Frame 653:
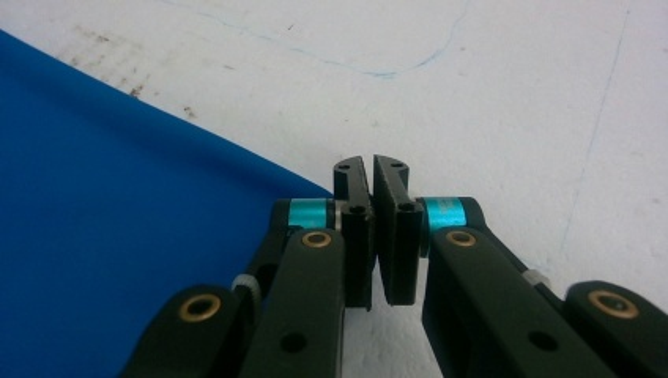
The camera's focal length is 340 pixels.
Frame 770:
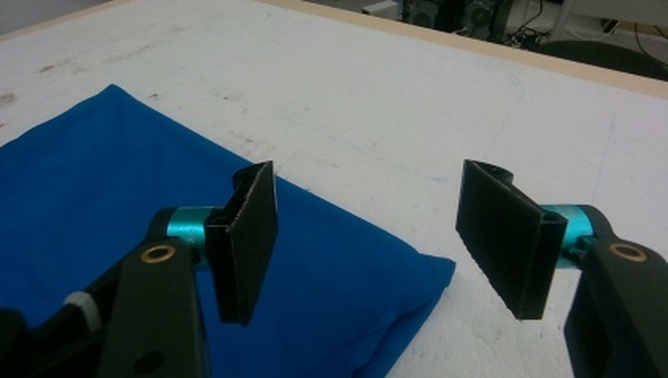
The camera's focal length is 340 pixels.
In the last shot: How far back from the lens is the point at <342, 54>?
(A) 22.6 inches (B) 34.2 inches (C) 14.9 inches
(C)
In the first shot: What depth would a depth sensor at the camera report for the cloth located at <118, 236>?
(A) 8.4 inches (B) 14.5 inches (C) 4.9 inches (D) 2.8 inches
(C)
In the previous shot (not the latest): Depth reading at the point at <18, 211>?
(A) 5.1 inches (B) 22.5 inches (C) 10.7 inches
(A)
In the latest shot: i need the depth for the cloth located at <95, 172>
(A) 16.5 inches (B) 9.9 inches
(B)
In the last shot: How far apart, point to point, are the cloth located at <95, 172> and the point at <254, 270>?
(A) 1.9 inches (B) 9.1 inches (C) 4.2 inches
(B)
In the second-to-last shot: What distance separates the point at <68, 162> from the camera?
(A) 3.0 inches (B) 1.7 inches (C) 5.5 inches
(C)
